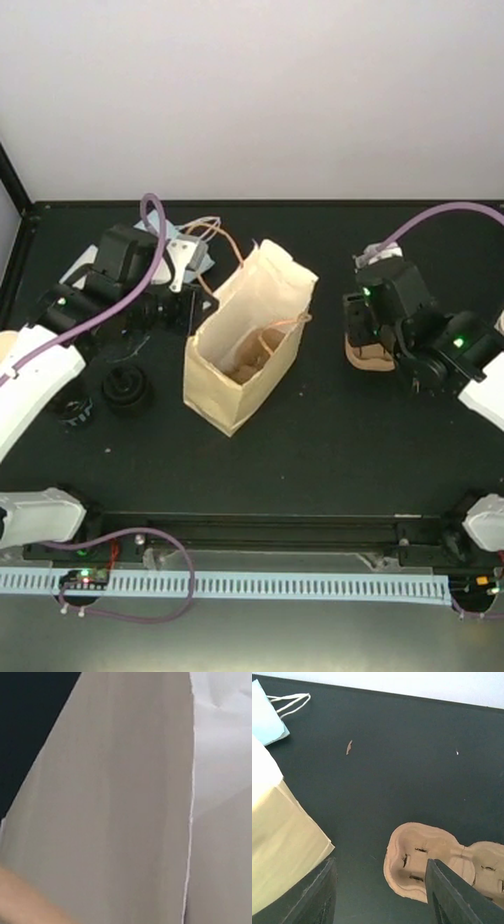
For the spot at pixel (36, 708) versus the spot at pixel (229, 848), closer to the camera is the spot at pixel (229, 848).
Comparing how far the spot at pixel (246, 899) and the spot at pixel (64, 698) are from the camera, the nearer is the spot at pixel (246, 899).
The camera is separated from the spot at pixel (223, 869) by 317 millimeters.
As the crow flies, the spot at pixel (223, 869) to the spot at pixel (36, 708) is 209 millimeters.
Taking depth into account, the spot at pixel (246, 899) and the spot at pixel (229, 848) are 39 millimeters apart.
